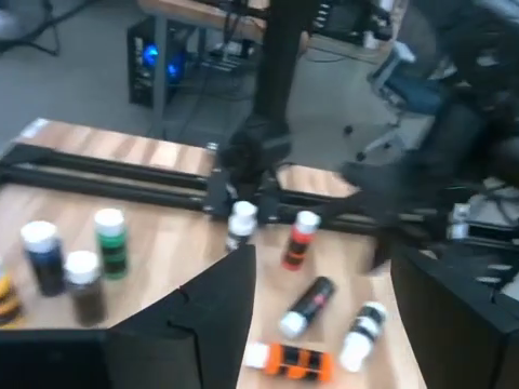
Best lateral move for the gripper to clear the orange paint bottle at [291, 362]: right.
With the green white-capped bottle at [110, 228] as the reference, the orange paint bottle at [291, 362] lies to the right in the picture.
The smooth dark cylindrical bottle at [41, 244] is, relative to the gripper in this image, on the left.
